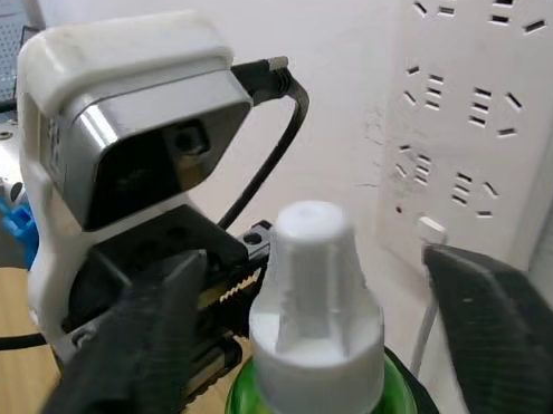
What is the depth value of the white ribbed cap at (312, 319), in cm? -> 8.4
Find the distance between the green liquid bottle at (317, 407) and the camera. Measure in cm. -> 8.9
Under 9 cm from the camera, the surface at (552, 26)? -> no
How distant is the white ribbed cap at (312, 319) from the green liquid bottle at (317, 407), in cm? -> 2.1
